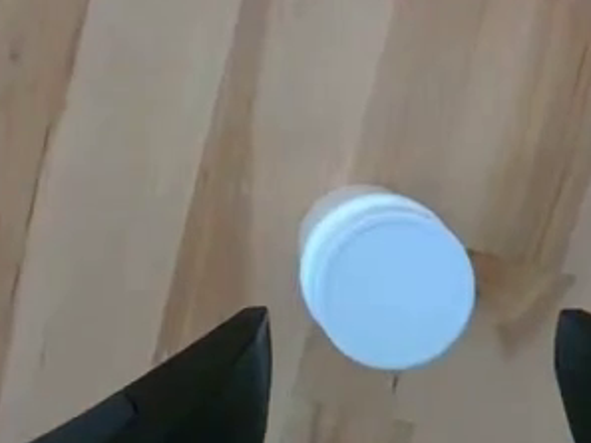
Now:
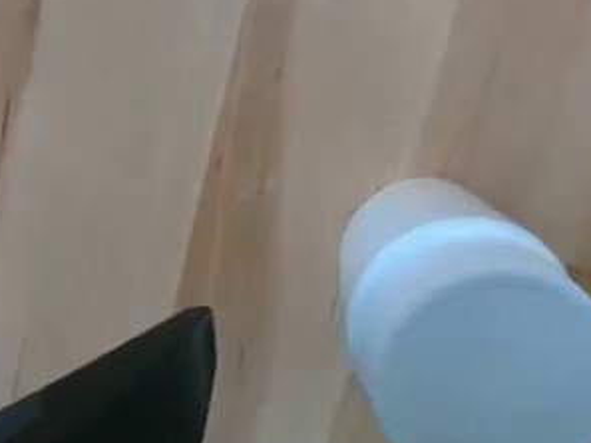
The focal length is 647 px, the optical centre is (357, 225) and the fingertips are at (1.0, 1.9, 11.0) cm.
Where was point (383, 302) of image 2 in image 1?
[319, 258]
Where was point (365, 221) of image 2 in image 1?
[315, 212]
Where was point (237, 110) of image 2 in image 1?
[220, 134]
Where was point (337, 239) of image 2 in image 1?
[295, 233]
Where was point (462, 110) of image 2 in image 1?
[387, 129]
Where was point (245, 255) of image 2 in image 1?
[226, 246]
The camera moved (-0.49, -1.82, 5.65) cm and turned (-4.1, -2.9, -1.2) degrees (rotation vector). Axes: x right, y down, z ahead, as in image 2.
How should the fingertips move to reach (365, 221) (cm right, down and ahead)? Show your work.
In image 1: (315, 212)
Lens distortion: small
With the camera's turn undone = (315, 212) rotated by (4.1, 2.9, 1.2) degrees = (348, 165)
Shift in y = 165 - 221 = -56 px
Pixels from centre = 165 - 225 = -60 px
Depth = (focal length * move down - pixels from centre * move ahead) / shift = (647 * (-1.82) - (-60) * 5.65) / (-56) = (-1177.54 - (-339)) / (-56) = -838.54 / (-56) = 15.0 cm
Right of the camera = (x - centre x) * depth / focal length = (365 - 357) * 15.0 / 647 = 0.2 cm
Down from the camera = (y - centre y) * depth / focal length = (221 - 225) * 15.0 / 647 = -0.1 cm
From the fingertips = (right, down, depth) - fingertips = (0.2, -0.1, 15.0) - (1.0, 1.9, 11.0) = (-0.8, -2.0, 4.0) cm
Would closing now pinch that exact spot? no
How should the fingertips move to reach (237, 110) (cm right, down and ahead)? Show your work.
In image 1: (220, 134)
Lens distortion: small
With the camera's turn undone = (220, 134) rotated by (4.1, 2.9, 1.2) degrees = (255, 85)
Shift in y = 85 - 110 = -25 px
Pixels from centre = 85 - 225 = -140 px
Depth = (focal length * move down - pixels from centre * move ahead) / shift = (647 * (-1.82) - (-140) * 5.65) / (-25) = (-1177.54 - (-791)) / (-25) = -386.54 / (-25) = 15.5 cm
Right of the camera = (x - centre x) * depth / focal length = (237 - 357) * 15.5 / 647 = -2.9 cm
Down from the camera = (y - centre y) * depth / focal length = (110 - 225) * 15.5 / 647 = -2.8 cm
From the fingertips = (right, down, depth) - fingertips = (-2.9, -2.8, 15.5) - (1.0, 1.9, 11.0) = (-3.9, -4.7, 4.5) cm
Would closing now pinch that exact spot? no
